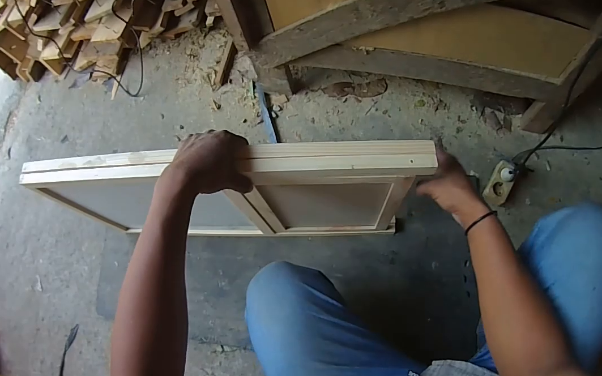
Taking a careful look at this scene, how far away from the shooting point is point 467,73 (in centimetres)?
66.6

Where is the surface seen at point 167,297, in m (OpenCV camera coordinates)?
(-0.131, 0.107, 0.316)

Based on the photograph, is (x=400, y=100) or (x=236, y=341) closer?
(x=236, y=341)

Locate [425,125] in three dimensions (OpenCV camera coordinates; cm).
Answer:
(31.9, -16.0, 85.8)

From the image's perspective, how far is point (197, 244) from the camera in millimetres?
817

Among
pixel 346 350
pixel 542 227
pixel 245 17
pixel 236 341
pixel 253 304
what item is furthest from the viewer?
pixel 236 341

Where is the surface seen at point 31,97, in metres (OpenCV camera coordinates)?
(-1.089, -0.362, 1.081)

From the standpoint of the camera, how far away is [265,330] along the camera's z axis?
0.52 m

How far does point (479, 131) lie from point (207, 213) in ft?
2.34

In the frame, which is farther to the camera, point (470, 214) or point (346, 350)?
point (346, 350)

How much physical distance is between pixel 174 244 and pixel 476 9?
0.58 m

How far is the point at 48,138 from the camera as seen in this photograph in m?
1.01

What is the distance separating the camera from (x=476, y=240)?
1.343 feet

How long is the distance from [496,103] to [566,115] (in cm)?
24.4

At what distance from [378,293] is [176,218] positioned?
0.54 metres

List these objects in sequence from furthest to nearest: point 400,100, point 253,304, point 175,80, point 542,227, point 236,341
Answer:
point 175,80 > point 400,100 > point 236,341 > point 253,304 > point 542,227

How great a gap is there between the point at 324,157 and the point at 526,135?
0.70 meters

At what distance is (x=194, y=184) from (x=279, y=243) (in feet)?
1.52

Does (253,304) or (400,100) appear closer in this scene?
(253,304)

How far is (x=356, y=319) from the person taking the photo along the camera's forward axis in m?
0.53

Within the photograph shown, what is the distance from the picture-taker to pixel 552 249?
361 millimetres

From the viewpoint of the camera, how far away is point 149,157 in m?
0.46

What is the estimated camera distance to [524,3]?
44.1cm
